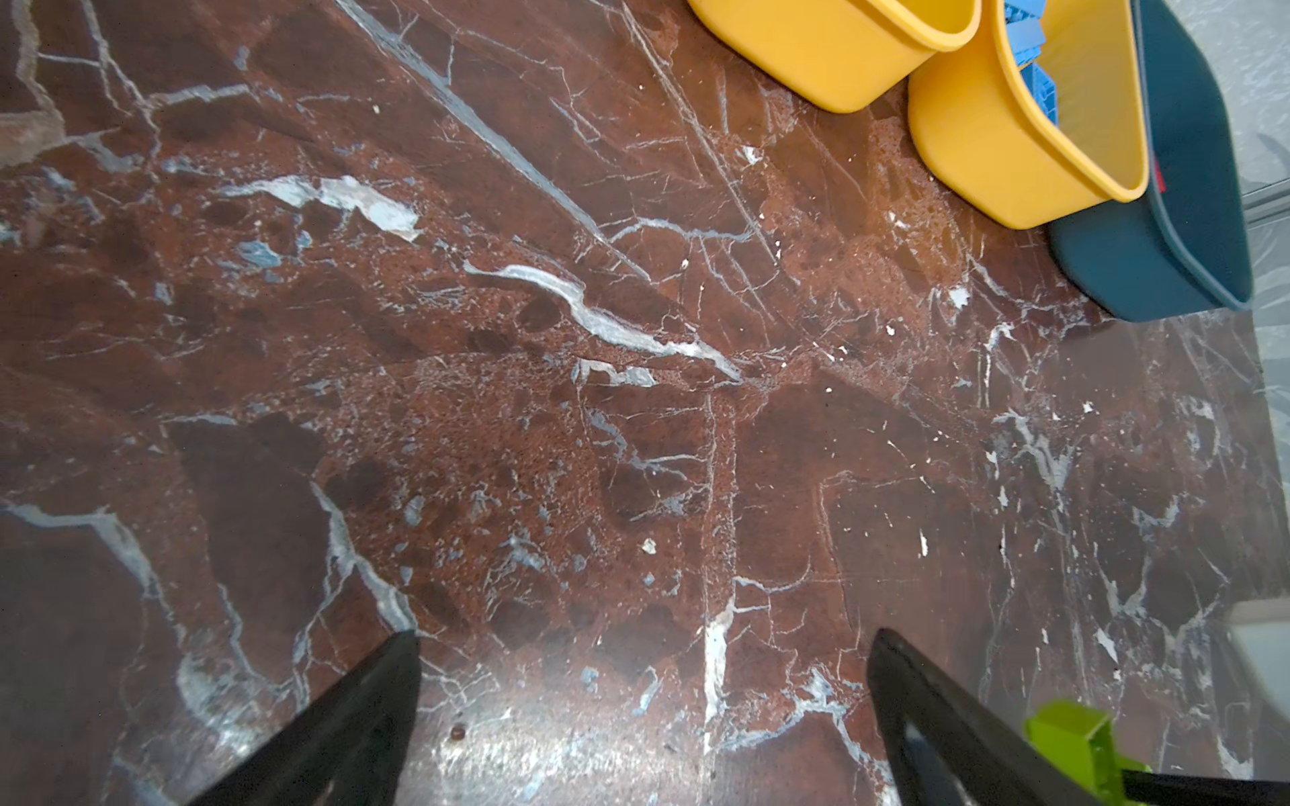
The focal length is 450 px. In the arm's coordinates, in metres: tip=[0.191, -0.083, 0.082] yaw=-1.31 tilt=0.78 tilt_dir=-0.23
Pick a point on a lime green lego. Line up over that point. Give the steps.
Lime green lego: at (1068, 731)
Where the gripper would land: (547, 596)
Offset right in the image ≈ 0.224 m
Offset up in the image ≈ -0.065 m
Image right, in the arm's axes = (cos(yaw), sin(yaw)) = (cos(-1.31), sin(-1.31)) = (0.258, -0.966)
Image up, in the arm's axes = (-sin(yaw), cos(yaw)) = (0.966, 0.258)
Move = offset right × image right + offset up × image up = 0.224 × (0.258, -0.966) + (-0.065) × (0.966, 0.258) = (-0.005, -0.233) m
Goal = tip + move = (0.191, -0.083) + (-0.005, -0.233) = (0.186, -0.316) m
Length of the move = √((-0.005)² + (-0.233)²) = 0.233 m
Already lined up (within 0.02 m)? 0.233 ≥ 0.02, so no
